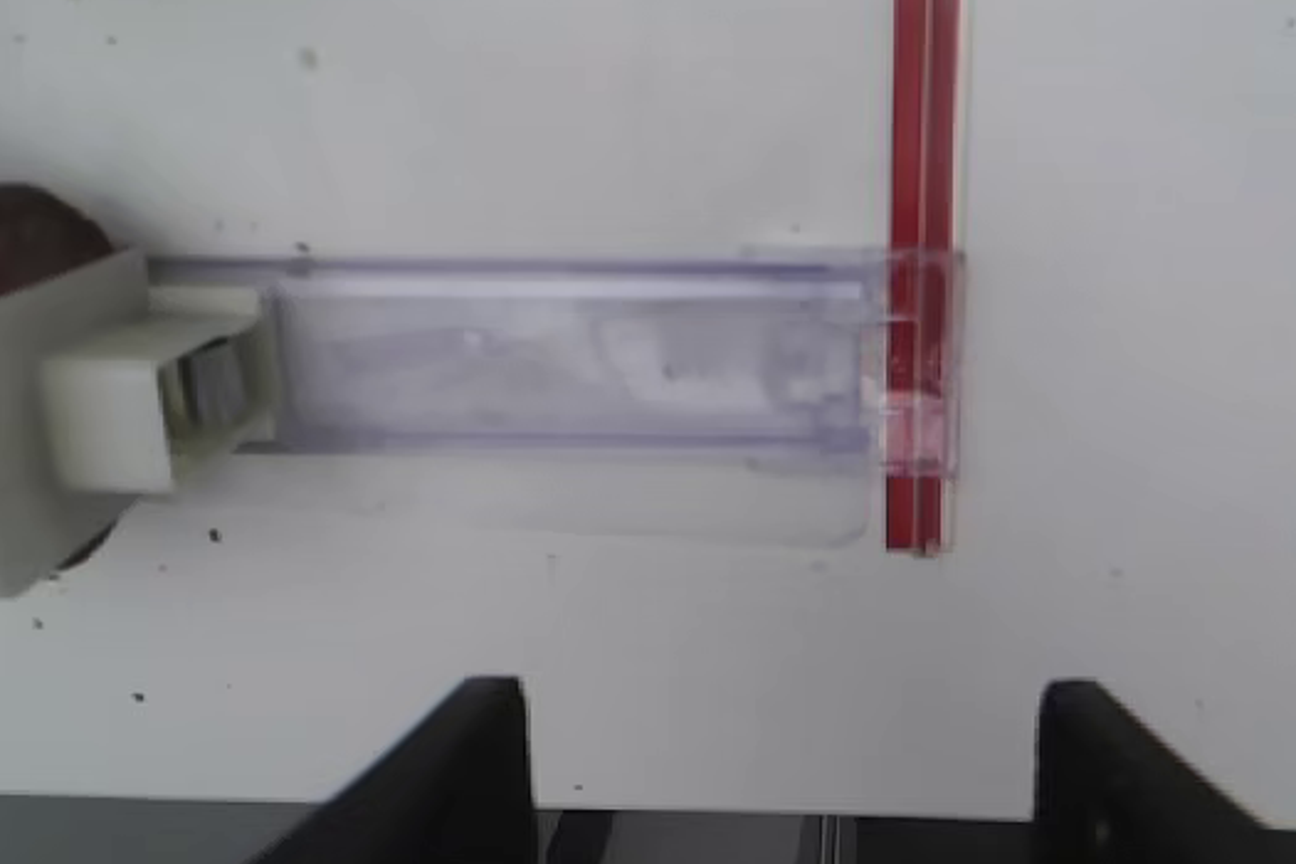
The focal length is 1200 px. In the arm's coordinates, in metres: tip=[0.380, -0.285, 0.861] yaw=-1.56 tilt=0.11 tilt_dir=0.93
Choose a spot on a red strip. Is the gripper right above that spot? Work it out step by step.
Red strip: pixel (924, 208)
Going straight down, the gripper lands at: (830, 457)
Gap right in the image ≈ 0.014 m
Gap up in the image ≈ 0.044 m
Image right, in the arm's axes = (cos(yaw), sin(yaw)) = (cos(-1.56), sin(-1.56)) = (0.011, -1.000)
Image up, in the arm's axes = (-sin(yaw), cos(yaw)) = (1.000, 0.011)
Move = gap right × image right + gap up × image up = 0.014 × (0.011, -1.000) + 0.044 × (1.000, 0.011) = (0.044, -0.014) m
New position = tip + move = (0.380, -0.285) + (0.044, -0.014) = (0.424, -0.299) m
Length of the move = √(0.044² + (-0.014)²) = 0.046 m
Lined up (within 0.02 m)? 0.046 ≥ 0.02, so no
